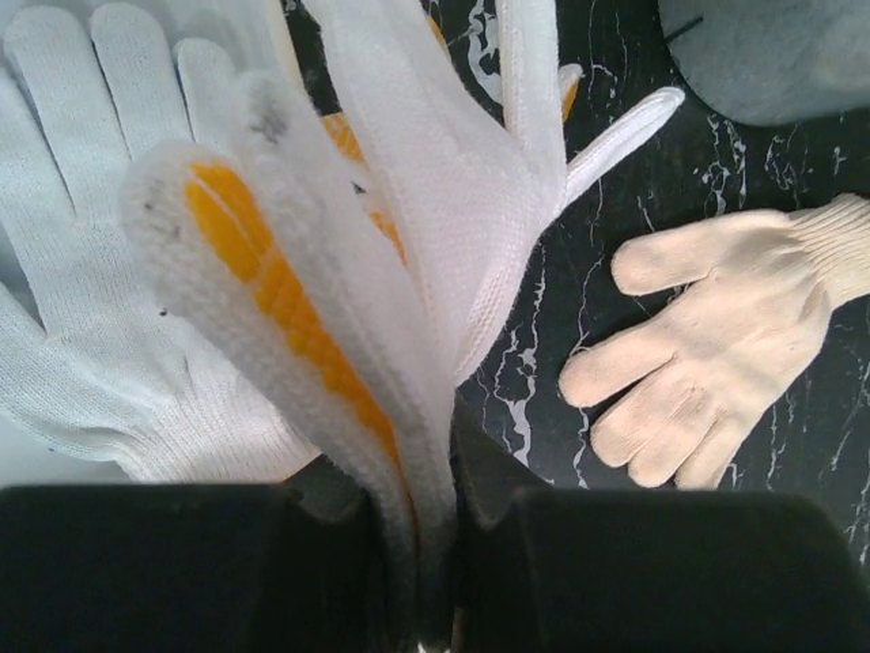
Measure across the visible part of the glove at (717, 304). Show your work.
Actual size: about 17.0 cm
Edges: (599, 455), (787, 215)
Size in the image = sqrt((787 - 599)^2 + (455 - 215)^2) = 305 px
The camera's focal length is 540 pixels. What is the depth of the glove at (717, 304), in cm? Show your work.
Distance = focal length * actual size / size in the image = 540 * 17.0 / 305 = 30.1 cm
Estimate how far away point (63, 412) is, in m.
0.22
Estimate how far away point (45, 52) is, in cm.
20.9
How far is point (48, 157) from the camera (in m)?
0.21
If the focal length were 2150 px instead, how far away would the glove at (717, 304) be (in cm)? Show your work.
Distance = focal length * actual size / size in the image = 2150 * 17.0 / 305 = 119.8 cm
